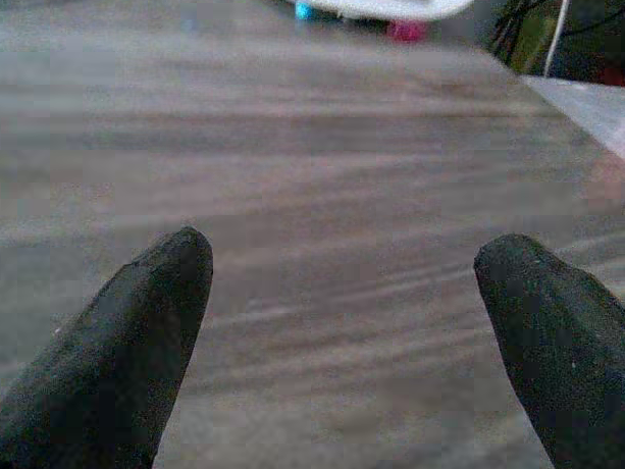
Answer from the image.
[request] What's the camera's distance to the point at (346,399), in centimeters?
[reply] 11.3 centimeters
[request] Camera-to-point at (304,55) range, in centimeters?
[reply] 29.7 centimeters
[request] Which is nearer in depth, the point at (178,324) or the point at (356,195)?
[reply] the point at (178,324)
